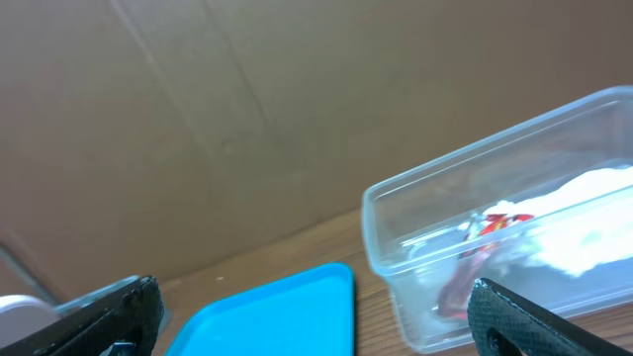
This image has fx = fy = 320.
How far is the spot at pixel column 251, row 273 from where the picture was taken in m? Answer in JSON.
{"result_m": 0.630}

How far is the spot at pixel column 118, row 161 from where the picture was taken in m? Answer in JSON.
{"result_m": 0.696}

How far is the spot at pixel column 152, row 44 from where the picture was taken in m? Answer in JSON.
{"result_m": 0.597}

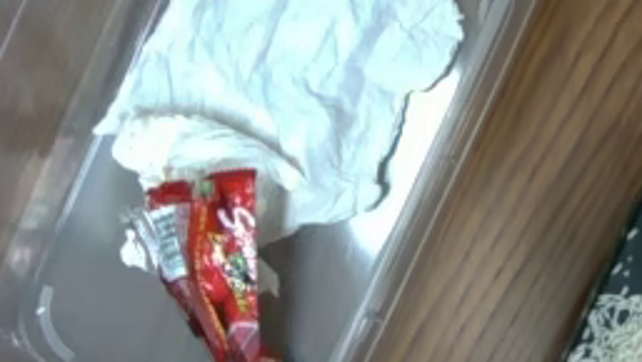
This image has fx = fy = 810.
How far is the spot at pixel column 430, row 141 from where the picture was taken in m? Answer in JSON.
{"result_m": 0.387}

How far is the spot at pixel column 321, row 61 from where the picture was taken in m? Answer in JSON.
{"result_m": 0.378}

How far is the spot at pixel column 408, row 158 from where the picture was taken in m? Answer in JSON.
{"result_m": 0.392}

